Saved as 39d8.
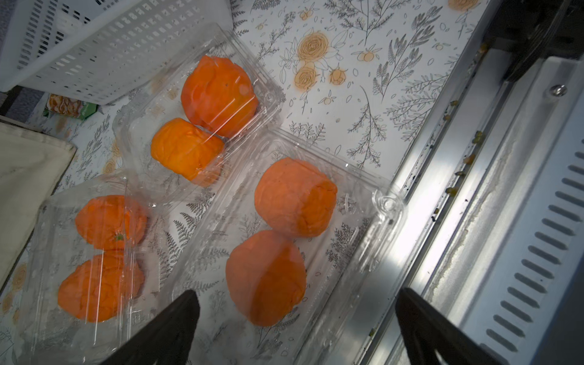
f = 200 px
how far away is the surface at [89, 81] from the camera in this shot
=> Roughly 0.293 meters from the viewpoint.
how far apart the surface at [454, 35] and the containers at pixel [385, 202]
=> Straight line: 0.173 meters.
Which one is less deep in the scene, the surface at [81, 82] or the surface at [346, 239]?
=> The surface at [346, 239], by the look of it.
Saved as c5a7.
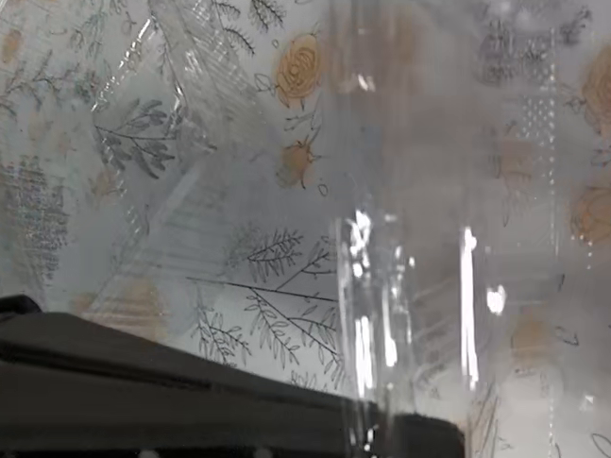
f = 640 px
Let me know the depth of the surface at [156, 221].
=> It's roughly 0.349 meters from the lens.
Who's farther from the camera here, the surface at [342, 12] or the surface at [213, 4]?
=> Probably the surface at [213, 4].
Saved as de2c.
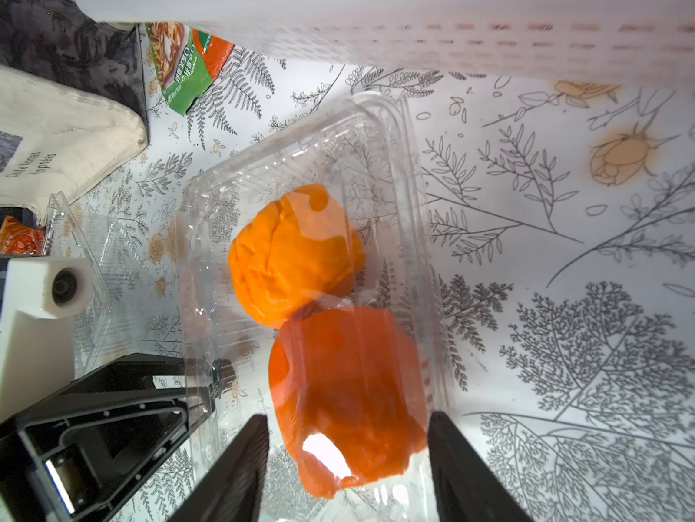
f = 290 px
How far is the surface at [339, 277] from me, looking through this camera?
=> It's about 0.136 meters away.
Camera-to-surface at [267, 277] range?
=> It's 0.139 meters away.
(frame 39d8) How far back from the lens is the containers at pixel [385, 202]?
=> About 0.189 meters.
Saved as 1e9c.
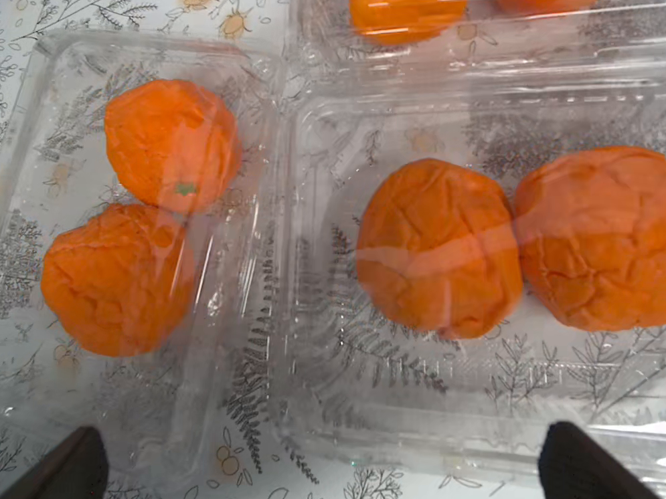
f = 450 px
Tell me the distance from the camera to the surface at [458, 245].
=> Somewhere near 0.168 meters.
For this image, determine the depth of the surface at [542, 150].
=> Looks like 0.218 meters.
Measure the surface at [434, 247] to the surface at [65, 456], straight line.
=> I'd say 0.126 meters.
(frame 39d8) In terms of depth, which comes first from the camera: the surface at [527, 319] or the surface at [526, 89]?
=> Pretty sure it's the surface at [527, 319].
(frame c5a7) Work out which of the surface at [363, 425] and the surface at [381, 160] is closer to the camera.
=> The surface at [363, 425], it seems.
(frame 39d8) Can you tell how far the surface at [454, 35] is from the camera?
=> 0.205 meters from the camera.
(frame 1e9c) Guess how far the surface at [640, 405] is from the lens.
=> Roughly 0.202 meters.
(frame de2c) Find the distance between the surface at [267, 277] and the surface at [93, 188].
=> 0.399 meters
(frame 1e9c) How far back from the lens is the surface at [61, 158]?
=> Somewhere near 0.273 meters.
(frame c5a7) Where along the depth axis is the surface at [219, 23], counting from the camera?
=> Around 0.344 meters.
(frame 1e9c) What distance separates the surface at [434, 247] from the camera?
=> It's about 0.170 meters away.
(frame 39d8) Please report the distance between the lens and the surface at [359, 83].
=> Roughly 0.224 meters.
